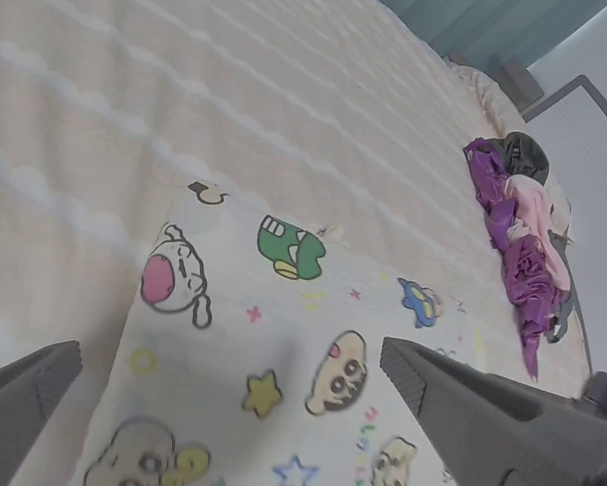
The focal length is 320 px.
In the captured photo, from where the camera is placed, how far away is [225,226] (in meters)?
0.164

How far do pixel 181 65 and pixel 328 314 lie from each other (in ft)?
0.765

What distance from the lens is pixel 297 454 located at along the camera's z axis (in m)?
0.148

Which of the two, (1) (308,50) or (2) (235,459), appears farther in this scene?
(1) (308,50)

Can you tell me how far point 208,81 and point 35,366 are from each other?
0.851 ft

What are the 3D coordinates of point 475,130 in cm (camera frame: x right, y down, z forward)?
(49.8, -29.6, 84.5)

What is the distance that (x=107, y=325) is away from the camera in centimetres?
14.2

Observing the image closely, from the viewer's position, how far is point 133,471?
3.84 inches

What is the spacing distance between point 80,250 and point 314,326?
0.132 m

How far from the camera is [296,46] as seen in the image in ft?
1.268

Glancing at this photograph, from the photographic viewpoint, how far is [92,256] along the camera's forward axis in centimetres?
14.6

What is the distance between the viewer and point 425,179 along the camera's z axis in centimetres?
46.3

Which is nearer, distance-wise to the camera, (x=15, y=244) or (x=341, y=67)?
(x=15, y=244)

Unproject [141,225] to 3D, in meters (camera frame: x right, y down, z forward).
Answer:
(-0.094, -0.008, 0.171)

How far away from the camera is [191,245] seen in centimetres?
14.7

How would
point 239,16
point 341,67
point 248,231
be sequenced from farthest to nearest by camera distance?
point 341,67 > point 239,16 > point 248,231

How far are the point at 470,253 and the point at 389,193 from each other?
19.6cm

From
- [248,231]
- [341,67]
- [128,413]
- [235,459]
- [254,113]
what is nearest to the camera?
[128,413]

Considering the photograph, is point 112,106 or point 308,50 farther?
point 308,50

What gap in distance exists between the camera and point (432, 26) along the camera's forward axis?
4.146 ft

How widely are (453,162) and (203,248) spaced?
0.582 m

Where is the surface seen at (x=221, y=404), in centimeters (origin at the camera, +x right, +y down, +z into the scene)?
(-3.2, 7.1, 13.0)

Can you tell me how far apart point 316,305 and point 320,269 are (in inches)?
0.90
